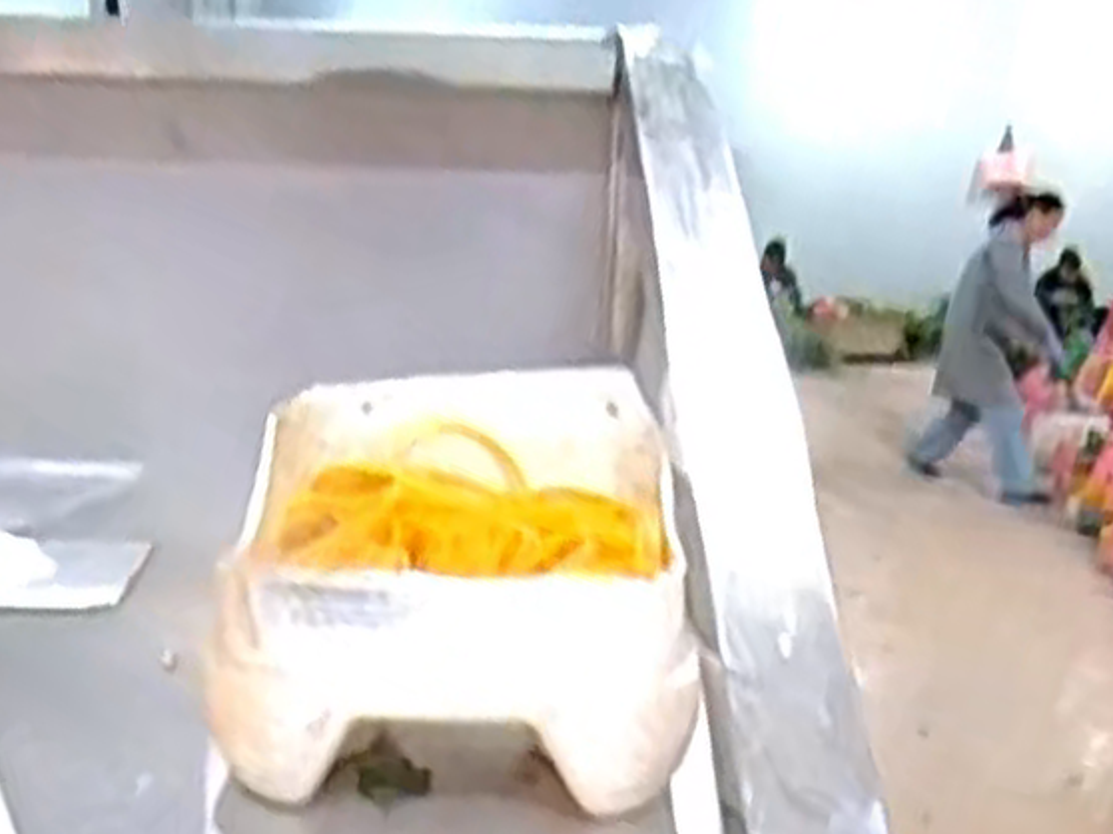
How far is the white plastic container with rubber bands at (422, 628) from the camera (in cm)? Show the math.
Edges: (204, 653), (699, 653)
Physical size ~ 16.8 cm
Size in the image = 699 - 204 = 495 px
Focal length ~ 1530 px
Depth = focal length * physical size / size in the image = 1530 * 16.8 / 495 = 51.9 cm
